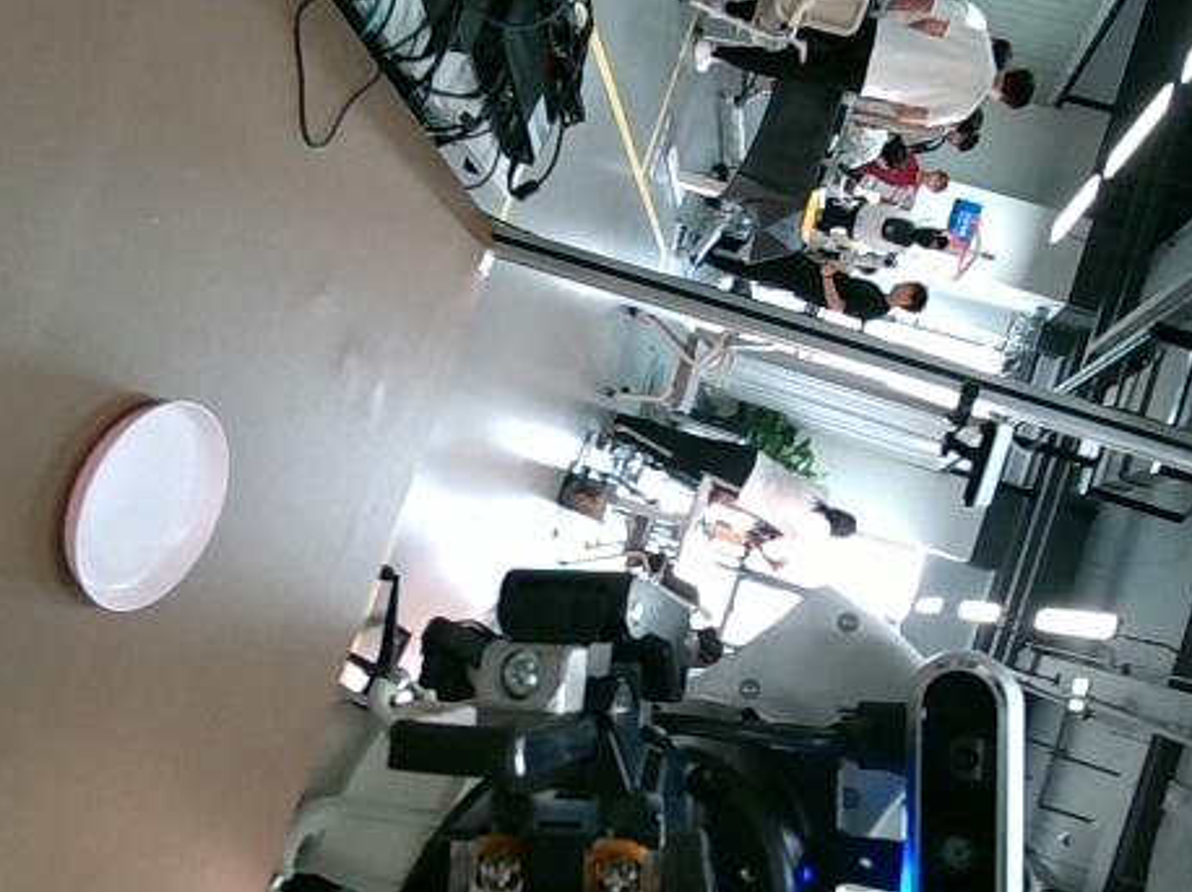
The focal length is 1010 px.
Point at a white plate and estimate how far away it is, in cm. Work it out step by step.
Position in the image: (144, 500)
Opposite edges: (96, 602), (195, 405)
Span in the image = √((195 - 96)² + (602 - 405)²) = 220 px
Real span ≈ 18.4 cm
Distance from the camera = focal length · real span / span in the image = 1010 · 18.4 / 220 = 84.5 cm
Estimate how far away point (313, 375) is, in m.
1.08
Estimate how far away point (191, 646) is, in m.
1.01
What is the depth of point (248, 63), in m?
0.81
